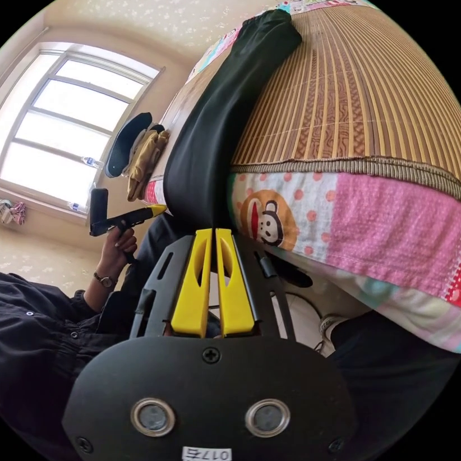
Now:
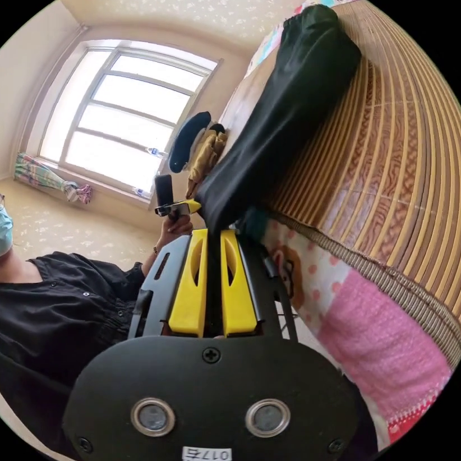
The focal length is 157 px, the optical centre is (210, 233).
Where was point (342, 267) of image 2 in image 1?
[329, 177]
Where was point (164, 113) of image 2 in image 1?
[102, 121]
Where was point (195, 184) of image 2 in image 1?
[137, 183]
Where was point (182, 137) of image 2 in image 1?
[122, 139]
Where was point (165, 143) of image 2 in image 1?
[101, 152]
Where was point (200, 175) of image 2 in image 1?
[143, 173]
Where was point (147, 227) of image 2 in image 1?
[85, 246]
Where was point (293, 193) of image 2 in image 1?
[255, 146]
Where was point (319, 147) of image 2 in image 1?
[273, 110]
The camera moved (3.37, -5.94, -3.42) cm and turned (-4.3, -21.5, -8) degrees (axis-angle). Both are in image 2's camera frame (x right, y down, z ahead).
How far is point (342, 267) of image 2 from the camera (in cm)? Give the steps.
Same point in image 1: (329, 177)
Lens distortion: too large to triangulate
Depth by eye ≈ 8.8 cm
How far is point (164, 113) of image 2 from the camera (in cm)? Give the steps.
Same point in image 1: (102, 121)
Lens distortion: too large to triangulate
Depth by eye ≈ 148.8 cm
